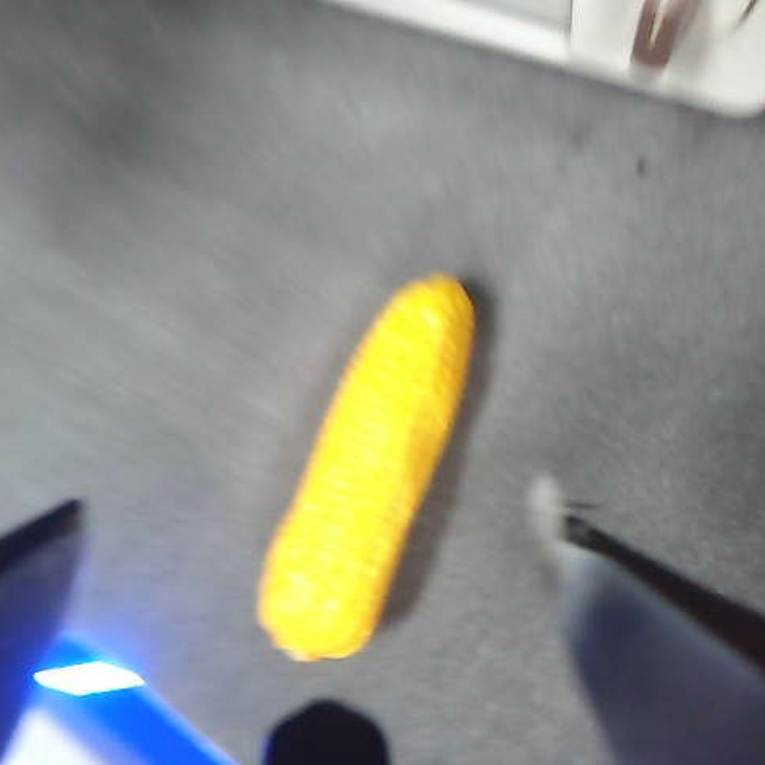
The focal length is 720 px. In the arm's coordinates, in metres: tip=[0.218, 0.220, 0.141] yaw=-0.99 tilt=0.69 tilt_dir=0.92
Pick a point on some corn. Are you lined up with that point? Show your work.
Corn: pixel (314, 577)
Where the gripper would land if lowered straight down: (406, 551)
Error right in the image ≈ -0.024 m
Error up in the image ≈ -0.009 m
Image right, in the arm's axes = (cos(yaw), sin(yaw)) = (cos(-0.99), sin(-0.99)) = (0.549, -0.836)
Image up, in the arm's axes = (-sin(yaw), cos(yaw)) = (0.836, 0.549)
Move = error right × image right + error up × image up = -0.024 × (0.549, -0.836) + (-0.009) × (0.836, 0.549) = (-0.021, 0.015) m
Goal = tip + move = (0.218, 0.220) + (-0.021, 0.015) = (0.197, 0.235) m
Length of the move = √((-0.021)² + 0.015²) = 0.026 m
Lined up (within 0.02 m)? 0.026 ≥ 0.02, so no
